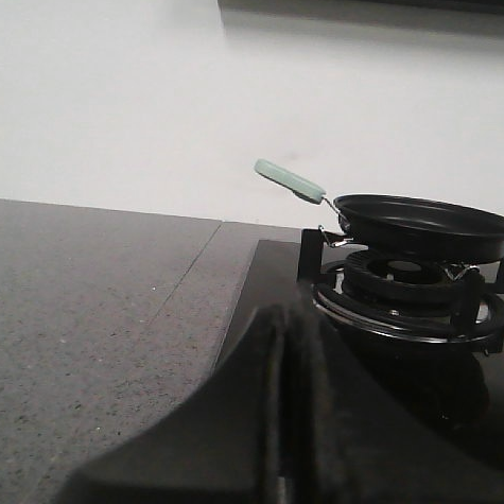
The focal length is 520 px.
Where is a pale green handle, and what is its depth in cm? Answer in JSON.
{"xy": [298, 185], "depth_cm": 41.0}
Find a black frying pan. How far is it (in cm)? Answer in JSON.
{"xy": [364, 220], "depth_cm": 41.5}
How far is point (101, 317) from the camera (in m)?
0.406
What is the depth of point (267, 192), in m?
0.749
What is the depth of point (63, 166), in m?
0.740
